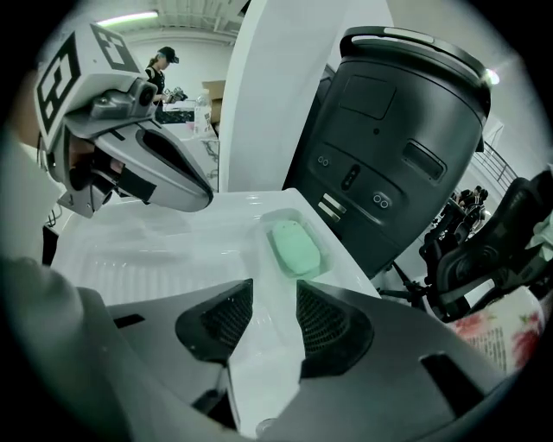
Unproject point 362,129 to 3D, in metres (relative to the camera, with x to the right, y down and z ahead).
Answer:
(0.244, -0.255, 0.292)

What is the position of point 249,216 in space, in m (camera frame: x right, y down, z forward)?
(-0.047, -0.003, 0.216)

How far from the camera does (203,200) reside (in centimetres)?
10.5

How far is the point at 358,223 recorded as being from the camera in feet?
1.246

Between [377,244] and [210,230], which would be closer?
[210,230]

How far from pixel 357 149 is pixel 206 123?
0.531 m

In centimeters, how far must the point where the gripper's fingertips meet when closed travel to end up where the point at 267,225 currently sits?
11.4

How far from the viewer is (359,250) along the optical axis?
39.7cm

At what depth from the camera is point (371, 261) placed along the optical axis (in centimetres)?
37.9

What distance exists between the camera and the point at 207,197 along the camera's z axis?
108 mm

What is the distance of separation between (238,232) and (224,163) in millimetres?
331

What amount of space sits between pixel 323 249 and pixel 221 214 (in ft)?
0.558

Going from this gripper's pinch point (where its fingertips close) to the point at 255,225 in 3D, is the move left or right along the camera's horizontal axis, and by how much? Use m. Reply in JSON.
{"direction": "left", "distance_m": 0.028}

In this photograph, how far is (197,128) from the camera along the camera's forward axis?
0.394 m

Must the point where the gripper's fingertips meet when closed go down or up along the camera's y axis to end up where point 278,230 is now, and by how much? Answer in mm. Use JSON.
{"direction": "up", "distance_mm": 34}

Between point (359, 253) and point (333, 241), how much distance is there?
28.7cm

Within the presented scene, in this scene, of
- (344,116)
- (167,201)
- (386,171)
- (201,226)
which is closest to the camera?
(167,201)

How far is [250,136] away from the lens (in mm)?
340

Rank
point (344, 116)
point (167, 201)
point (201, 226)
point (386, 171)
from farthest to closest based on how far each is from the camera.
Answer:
point (344, 116), point (386, 171), point (201, 226), point (167, 201)

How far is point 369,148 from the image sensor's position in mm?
296

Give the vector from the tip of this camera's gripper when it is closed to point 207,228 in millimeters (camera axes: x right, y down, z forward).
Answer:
(-101, -37, 83)

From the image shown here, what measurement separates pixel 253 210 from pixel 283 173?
33.0 centimetres

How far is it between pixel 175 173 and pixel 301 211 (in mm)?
202

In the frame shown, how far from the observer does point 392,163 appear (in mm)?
262

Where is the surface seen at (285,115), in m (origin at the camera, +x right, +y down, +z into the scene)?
(0.026, -0.311, 0.336)

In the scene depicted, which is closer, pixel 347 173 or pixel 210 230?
pixel 210 230
